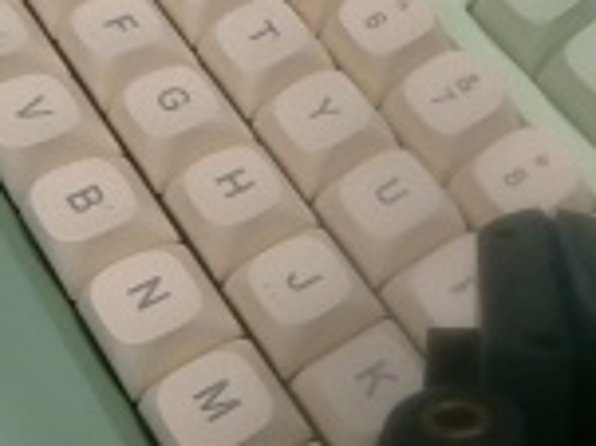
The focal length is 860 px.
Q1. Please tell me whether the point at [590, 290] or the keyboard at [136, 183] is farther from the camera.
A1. the keyboard at [136, 183]

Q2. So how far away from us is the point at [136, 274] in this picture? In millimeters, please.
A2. 128 mm

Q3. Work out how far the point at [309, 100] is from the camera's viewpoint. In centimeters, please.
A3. 14 cm

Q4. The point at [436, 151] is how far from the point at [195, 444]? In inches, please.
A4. 2 in

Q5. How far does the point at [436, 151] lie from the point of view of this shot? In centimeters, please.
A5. 14 cm

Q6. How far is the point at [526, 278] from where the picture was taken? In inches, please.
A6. 3 in

